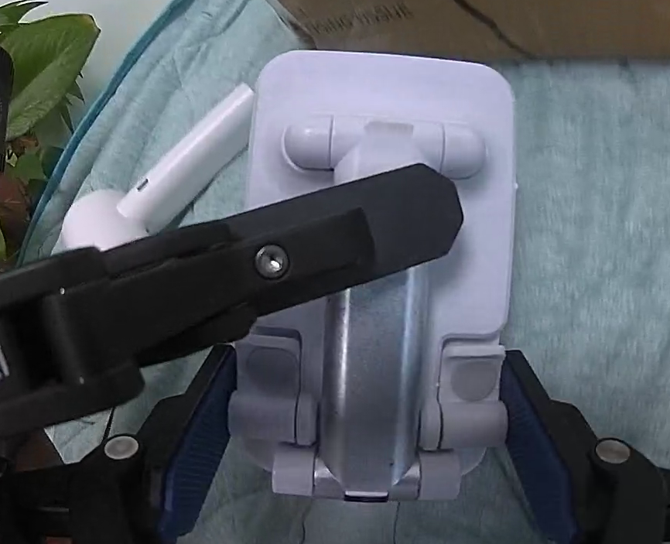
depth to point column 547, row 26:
15.5 cm
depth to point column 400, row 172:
9.2 cm
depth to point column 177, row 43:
41.9 cm
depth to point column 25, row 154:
38.4 cm
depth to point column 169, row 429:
8.8 cm
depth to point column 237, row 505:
17.4 cm
